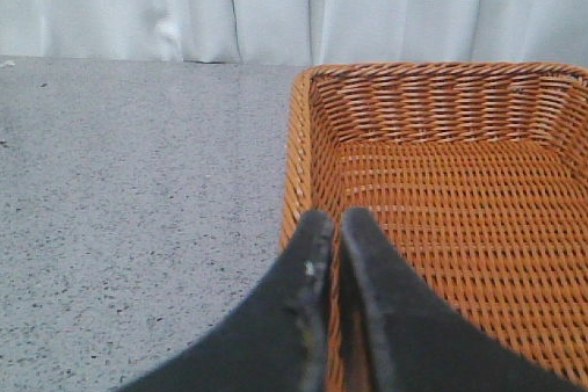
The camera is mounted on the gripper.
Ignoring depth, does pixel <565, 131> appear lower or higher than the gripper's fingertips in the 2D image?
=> higher
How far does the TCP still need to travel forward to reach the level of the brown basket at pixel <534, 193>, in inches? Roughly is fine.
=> roughly 10 inches
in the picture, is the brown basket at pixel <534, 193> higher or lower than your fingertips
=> higher
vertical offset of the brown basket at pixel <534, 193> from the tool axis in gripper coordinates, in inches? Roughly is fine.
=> 5 inches down
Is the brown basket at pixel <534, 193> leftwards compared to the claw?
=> no
